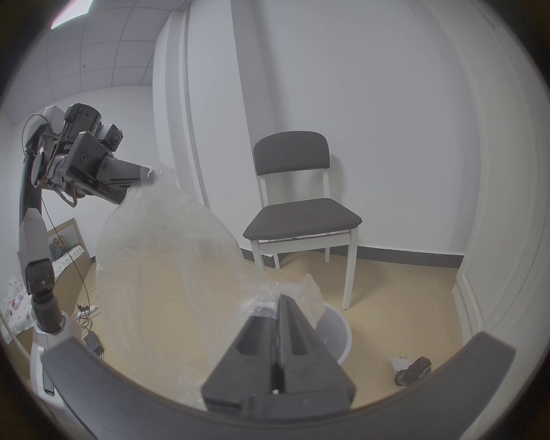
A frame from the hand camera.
**Question:** Between the point at <212, 186> and the point at <364, 155>, which is nearer the lens?
**Answer:** the point at <364, 155>

**Question:** Need the closer of the point at <328, 327> and the point at <335, 202> to the camera.
**Answer:** the point at <328, 327>

**Question:** Of the point at <271, 139> and the point at <212, 156>, which has the smaller depth?
**Answer:** the point at <271, 139>

**Question:** Report the depth value at the point at <313, 129>.
**Answer:** approximately 30.6 in

**Question:** What's the spatial distance between the point at <313, 129> and the point at <212, 186>?
**Answer:** approximately 32.1 in

